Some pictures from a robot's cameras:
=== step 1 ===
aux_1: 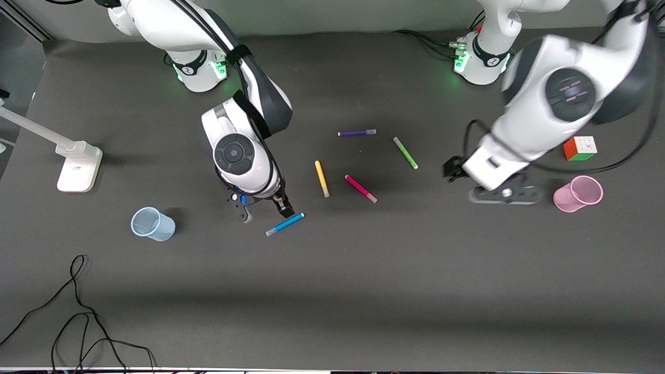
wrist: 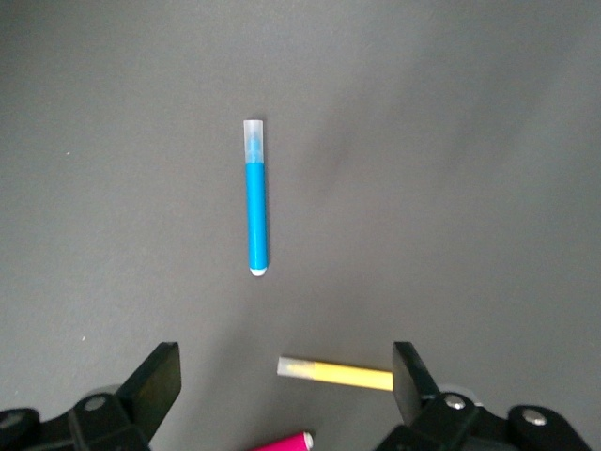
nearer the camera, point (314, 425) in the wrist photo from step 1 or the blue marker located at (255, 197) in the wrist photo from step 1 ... the blue marker located at (255, 197) in the wrist photo from step 1
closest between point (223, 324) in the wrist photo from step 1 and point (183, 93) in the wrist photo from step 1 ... point (183, 93) in the wrist photo from step 1
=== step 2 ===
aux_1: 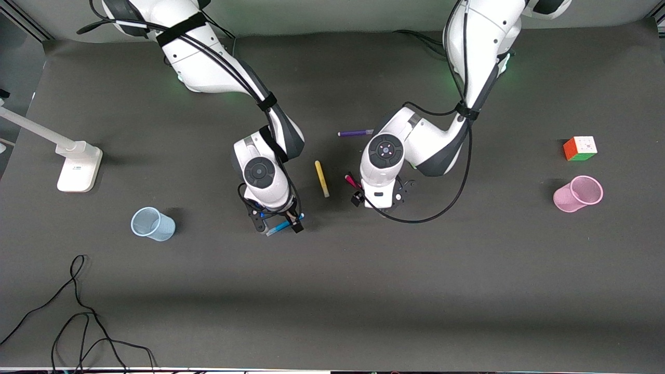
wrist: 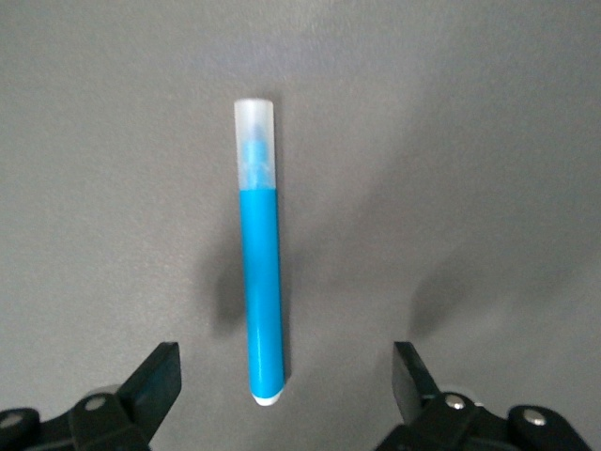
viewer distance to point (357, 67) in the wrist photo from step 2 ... 146 mm
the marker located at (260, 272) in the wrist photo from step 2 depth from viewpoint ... 150 mm
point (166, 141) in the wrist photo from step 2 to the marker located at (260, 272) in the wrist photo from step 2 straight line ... 68 mm
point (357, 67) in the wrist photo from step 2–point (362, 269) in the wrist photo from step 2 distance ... 85 mm
